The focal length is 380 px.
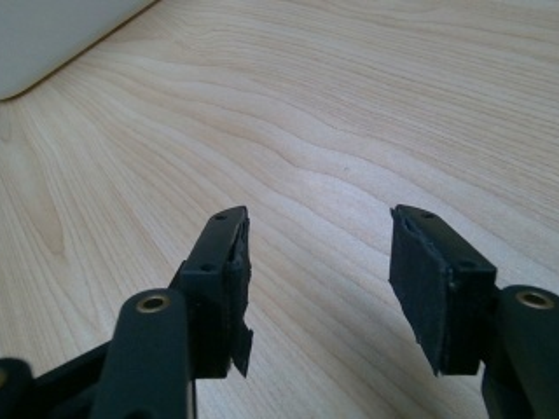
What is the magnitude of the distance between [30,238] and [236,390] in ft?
0.483

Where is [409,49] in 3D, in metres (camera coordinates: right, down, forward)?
(0.069, -0.085, 0.198)

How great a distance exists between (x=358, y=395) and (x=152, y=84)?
231 millimetres

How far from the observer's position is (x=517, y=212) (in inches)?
5.13

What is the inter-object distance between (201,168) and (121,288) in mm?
69

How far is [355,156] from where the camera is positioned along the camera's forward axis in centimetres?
16.7

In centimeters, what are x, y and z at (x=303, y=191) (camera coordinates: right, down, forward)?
(1.0, -0.8, 16.5)

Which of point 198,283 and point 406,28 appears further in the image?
point 406,28

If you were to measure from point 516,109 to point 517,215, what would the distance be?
5.3 centimetres

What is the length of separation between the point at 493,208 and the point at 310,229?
6.8cm

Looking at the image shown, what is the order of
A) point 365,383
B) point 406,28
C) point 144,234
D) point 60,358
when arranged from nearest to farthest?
point 365,383, point 60,358, point 144,234, point 406,28

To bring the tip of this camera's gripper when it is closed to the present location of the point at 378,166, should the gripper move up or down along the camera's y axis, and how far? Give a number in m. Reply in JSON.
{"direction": "up", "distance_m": 0.025}

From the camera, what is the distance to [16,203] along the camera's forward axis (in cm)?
22.5

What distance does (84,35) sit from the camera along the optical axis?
0.319m

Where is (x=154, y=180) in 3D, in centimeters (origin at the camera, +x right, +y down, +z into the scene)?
(-6.5, -1.5, 19.9)

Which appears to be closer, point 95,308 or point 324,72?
point 95,308

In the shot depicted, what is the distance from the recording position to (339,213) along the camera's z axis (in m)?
0.152

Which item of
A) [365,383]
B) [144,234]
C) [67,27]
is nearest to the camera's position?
[365,383]

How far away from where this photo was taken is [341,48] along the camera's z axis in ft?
0.714

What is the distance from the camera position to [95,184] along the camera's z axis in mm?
213

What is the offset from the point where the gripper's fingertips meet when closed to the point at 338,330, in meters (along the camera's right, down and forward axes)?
(0.008, 0.034, 0.014)

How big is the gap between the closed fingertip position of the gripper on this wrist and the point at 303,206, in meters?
0.048

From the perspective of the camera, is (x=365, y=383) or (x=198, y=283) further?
(x=365, y=383)

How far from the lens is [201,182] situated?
0.188m

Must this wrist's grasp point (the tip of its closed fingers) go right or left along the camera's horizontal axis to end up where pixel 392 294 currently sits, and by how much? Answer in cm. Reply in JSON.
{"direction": "right", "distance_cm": 2.6}

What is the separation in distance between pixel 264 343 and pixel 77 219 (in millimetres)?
128

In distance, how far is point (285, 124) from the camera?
19.4cm
